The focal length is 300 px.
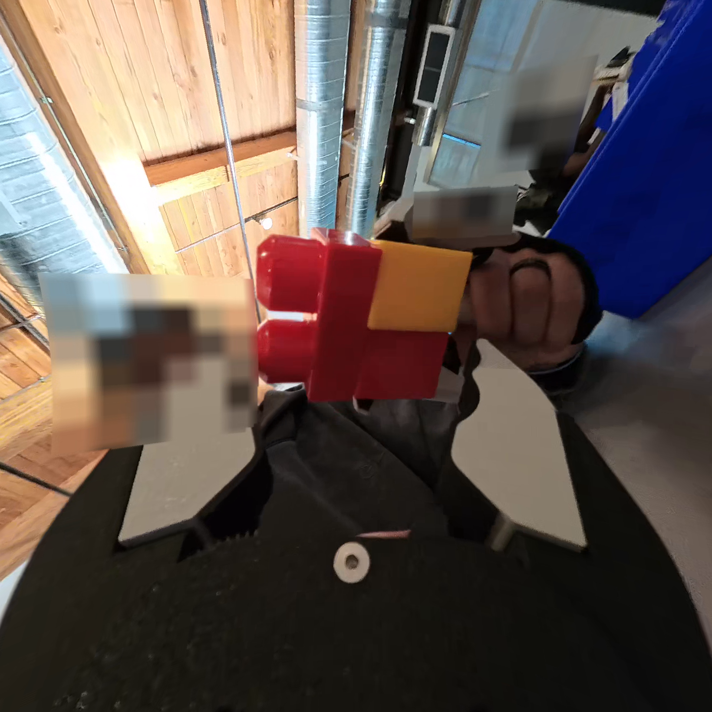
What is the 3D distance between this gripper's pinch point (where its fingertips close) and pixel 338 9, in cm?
321.3

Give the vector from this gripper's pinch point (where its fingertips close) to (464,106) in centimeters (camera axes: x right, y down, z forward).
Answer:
(154.1, -353.3, 410.0)

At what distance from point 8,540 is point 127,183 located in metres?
3.39

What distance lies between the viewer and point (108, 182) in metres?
1.65

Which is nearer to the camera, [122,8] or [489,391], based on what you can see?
[489,391]

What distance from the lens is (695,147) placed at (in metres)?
0.18

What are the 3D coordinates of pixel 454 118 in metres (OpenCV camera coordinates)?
(1.446, -3.494, 4.387)

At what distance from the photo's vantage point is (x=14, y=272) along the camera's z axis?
1.36m

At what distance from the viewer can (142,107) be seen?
203.9 centimetres

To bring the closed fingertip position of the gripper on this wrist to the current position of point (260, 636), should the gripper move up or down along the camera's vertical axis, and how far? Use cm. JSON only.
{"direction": "down", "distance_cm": 4.9}

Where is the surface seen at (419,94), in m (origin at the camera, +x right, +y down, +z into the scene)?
(0.781, -3.229, 3.692)

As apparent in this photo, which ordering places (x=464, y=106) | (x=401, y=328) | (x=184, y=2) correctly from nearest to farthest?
(x=401, y=328) → (x=184, y=2) → (x=464, y=106)

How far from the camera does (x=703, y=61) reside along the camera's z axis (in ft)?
0.54

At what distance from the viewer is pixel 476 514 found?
66mm

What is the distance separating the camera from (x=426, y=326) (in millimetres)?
118

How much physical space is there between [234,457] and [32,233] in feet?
6.33

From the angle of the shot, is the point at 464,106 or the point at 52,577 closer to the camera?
the point at 52,577

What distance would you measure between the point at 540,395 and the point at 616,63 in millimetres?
1302

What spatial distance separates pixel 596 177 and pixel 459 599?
28.3cm

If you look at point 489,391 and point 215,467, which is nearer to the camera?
point 215,467

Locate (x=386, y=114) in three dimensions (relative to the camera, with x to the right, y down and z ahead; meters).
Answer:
(0.310, -2.476, 3.066)

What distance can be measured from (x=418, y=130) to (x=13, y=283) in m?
4.51

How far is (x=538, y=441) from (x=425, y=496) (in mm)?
412

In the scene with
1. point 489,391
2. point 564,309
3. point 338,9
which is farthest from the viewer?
point 338,9

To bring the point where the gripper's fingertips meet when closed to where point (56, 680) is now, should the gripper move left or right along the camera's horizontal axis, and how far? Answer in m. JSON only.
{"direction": "left", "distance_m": 0.040}

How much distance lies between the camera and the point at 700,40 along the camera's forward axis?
0.526 ft

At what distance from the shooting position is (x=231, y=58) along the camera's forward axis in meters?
2.33
